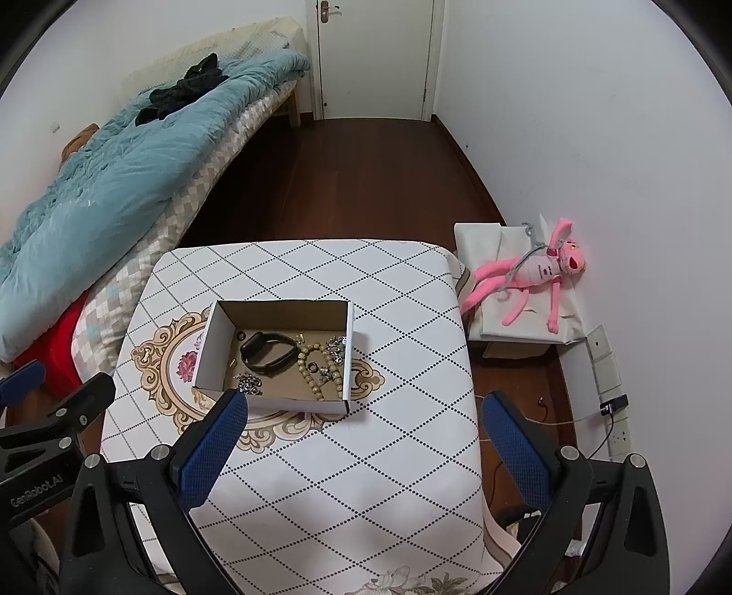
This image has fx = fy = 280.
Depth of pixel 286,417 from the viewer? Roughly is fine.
~13 in
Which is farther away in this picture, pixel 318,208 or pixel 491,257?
Pixel 318,208
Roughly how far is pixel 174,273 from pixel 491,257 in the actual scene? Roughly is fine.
~33 in
